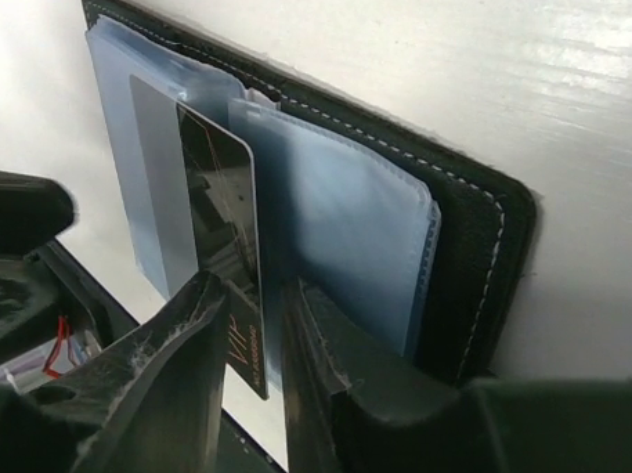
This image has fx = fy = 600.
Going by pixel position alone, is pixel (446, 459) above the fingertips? no
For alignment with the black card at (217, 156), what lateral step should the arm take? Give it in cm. 0.9cm to the left
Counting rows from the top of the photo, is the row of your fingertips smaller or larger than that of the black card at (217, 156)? larger
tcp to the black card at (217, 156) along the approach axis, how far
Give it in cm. about 1.9cm
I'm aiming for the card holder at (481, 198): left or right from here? right
